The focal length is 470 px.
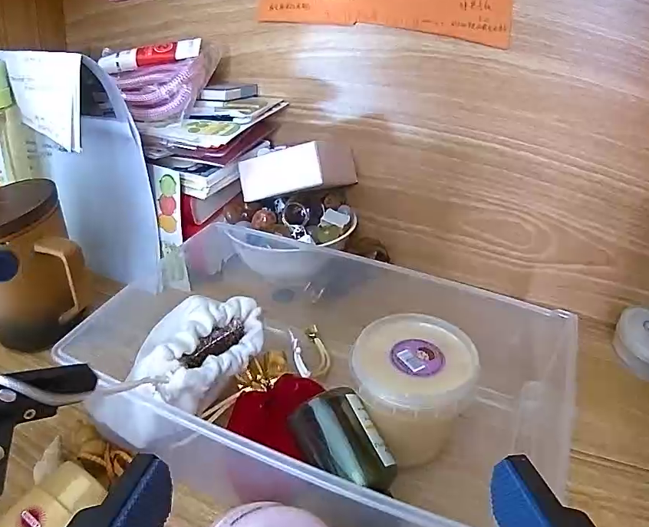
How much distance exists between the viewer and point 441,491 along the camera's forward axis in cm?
23.7

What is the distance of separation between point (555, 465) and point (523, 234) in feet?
0.80

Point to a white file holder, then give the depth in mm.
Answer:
[107, 191], 368 mm

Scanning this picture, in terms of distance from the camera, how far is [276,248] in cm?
32.9

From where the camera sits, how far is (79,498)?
0.654 ft

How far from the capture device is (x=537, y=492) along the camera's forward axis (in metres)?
0.09

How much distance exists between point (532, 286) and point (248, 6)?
1.146 feet

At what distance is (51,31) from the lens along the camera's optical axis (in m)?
0.43

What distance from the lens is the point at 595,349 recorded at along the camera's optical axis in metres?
0.34

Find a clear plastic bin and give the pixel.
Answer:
[536,367]

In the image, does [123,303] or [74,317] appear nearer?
[123,303]

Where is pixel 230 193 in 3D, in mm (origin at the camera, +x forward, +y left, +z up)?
(391, 78, 60)

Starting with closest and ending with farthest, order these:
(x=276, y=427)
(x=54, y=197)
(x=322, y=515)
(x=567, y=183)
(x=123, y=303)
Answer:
(x=322, y=515), (x=276, y=427), (x=123, y=303), (x=54, y=197), (x=567, y=183)

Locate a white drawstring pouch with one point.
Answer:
(191,360)

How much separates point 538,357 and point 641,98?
0.21 metres

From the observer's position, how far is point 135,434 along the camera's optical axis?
0.23 meters

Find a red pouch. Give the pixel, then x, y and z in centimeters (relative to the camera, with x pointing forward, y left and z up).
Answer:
(271, 413), at (25.0, 2.9, -8.2)

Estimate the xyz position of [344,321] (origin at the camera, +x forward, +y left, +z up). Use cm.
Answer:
(33.1, -1.4, -4.1)

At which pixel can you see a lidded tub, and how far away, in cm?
(413,375), 22.7 cm

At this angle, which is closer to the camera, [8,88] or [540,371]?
[540,371]

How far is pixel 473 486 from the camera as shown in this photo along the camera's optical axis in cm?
23.9

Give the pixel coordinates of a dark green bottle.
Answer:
(348, 436)

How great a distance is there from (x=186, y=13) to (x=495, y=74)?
0.932ft
